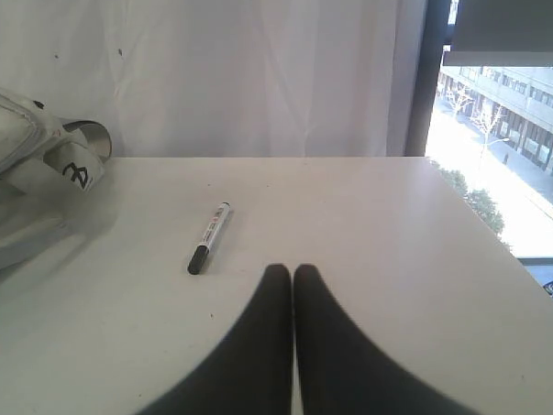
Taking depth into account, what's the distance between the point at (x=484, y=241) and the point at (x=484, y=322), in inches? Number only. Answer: 5.3
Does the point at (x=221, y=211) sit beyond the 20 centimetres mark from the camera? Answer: yes
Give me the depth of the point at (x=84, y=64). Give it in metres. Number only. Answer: 0.654
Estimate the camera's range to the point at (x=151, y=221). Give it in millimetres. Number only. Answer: 527
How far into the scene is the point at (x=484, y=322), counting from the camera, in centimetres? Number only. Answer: 38.5
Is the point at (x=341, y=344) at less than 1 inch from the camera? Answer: no
